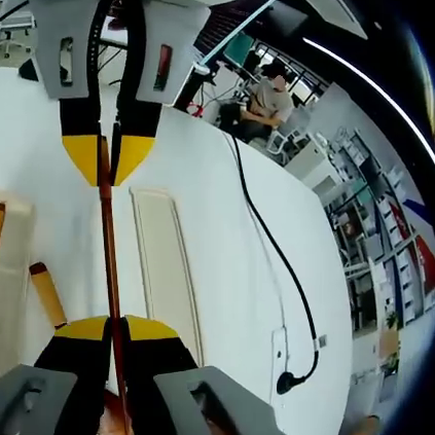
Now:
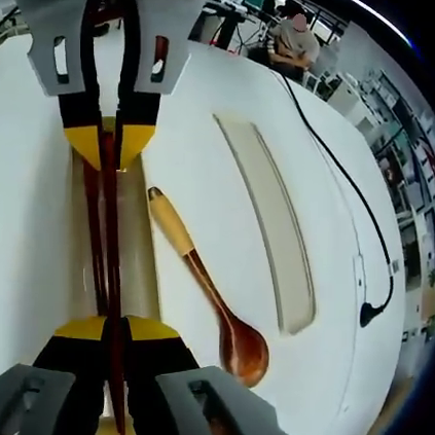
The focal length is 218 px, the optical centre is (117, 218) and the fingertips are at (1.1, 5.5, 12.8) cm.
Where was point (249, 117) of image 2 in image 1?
[173, 191]
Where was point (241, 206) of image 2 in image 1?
[133, 285]
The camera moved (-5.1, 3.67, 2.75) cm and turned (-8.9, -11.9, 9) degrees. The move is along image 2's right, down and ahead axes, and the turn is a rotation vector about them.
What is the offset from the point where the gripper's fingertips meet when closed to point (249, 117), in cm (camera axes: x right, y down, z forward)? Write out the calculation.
Match in image 1: (173, 191)
Lens distortion: too large to triangulate
Estimated depth ≈ 22.1 cm
Right of the camera ≈ 17.1 cm
Down from the camera ≈ -13.0 cm
Offset = (right, down, depth) - fingertips = (17.1, -13.0, 22.1) - (1.1, 5.5, 12.8) = (16.0, -18.5, 9.3) cm
Between the fingers? no
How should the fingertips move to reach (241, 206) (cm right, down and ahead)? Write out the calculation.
Match in image 1: (133, 285)
Lens distortion: too large to triangulate
Estimated depth ≈ 16.9 cm
Right of the camera ≈ 10.9 cm
Down from the camera ≈ -1.1 cm
Offset = (right, down, depth) - fingertips = (10.9, -1.1, 16.9) - (1.1, 5.5, 12.8) = (9.8, -6.6, 4.1) cm
Between the fingers? no
